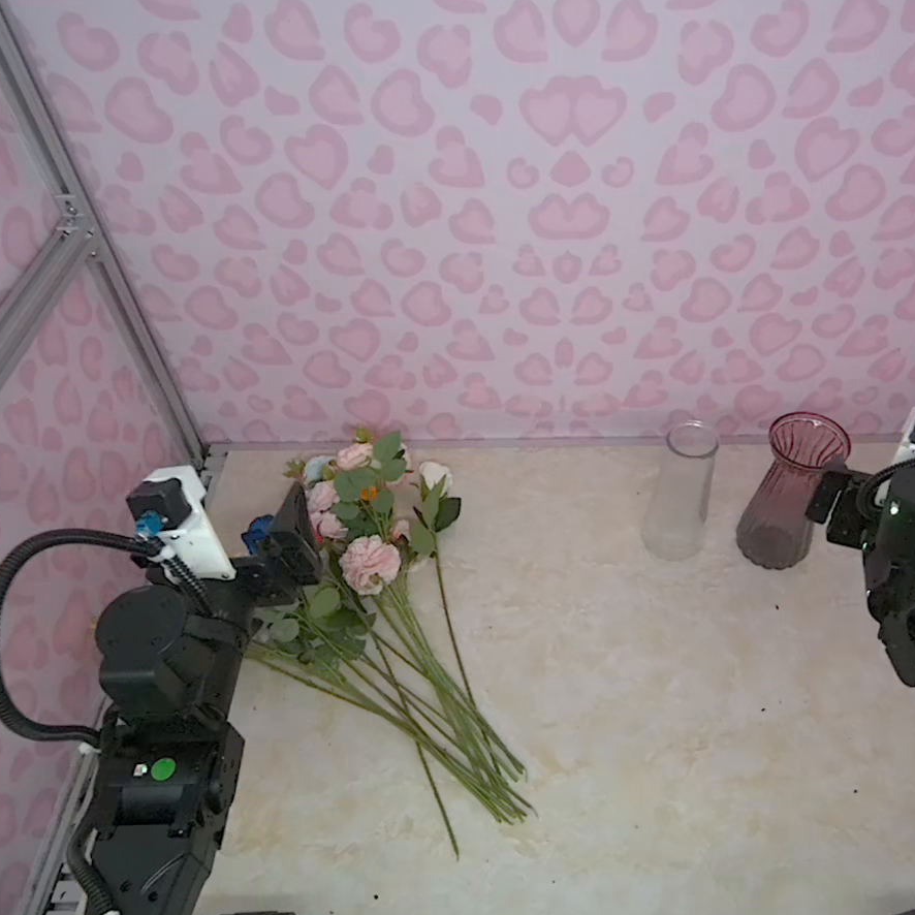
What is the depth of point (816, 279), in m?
1.05
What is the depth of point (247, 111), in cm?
88.4
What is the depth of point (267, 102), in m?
0.88
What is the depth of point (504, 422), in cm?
123.5
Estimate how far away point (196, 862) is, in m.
0.49
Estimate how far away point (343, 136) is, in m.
0.91
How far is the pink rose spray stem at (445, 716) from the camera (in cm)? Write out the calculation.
Physical size ≈ 32.6 cm
Edges: (361, 618), (529, 815)
Size in pixels = √((529 − 361)² + (815 − 618)²) = 259 px
Focal length ≈ 770 px
Depth = focal length × physical size ÷ size in pixels = 770 × 32.6 ÷ 259 = 96.9 cm
